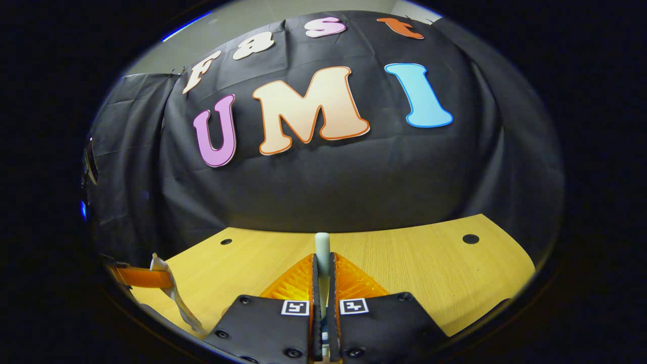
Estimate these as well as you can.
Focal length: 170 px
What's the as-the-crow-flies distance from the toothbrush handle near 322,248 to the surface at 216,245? Measured point to point, the toothbrush handle near 322,248 and the surface at 216,245 are 61.1 centimetres apart.
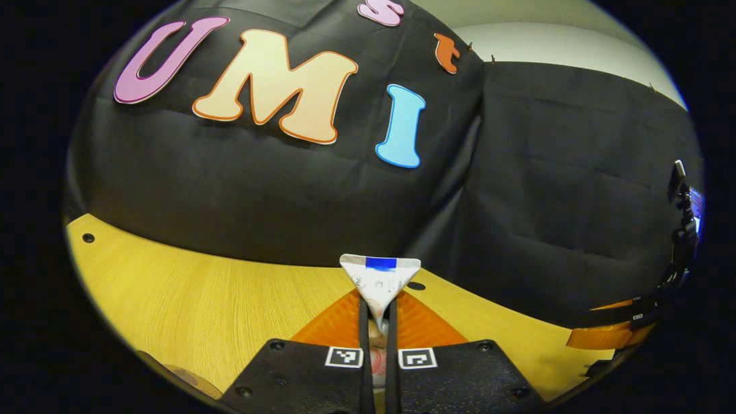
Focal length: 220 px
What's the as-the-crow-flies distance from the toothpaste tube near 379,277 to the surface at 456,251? Measured point to point, the toothpaste tube near 379,277 and the surface at 456,251 are 82.5 centimetres apart.
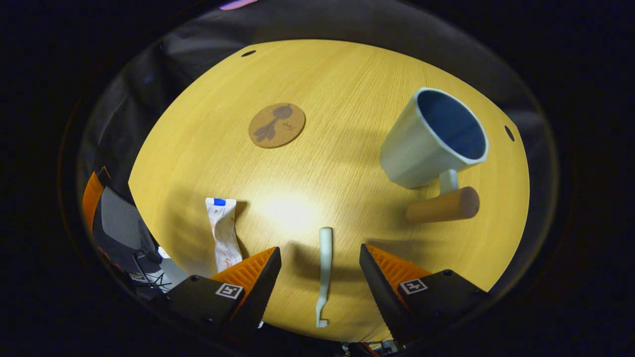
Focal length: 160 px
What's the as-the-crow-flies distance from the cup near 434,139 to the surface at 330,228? Measured point to point, the cup near 434,139 and the surface at 330,228 are 14.0 centimetres apart.
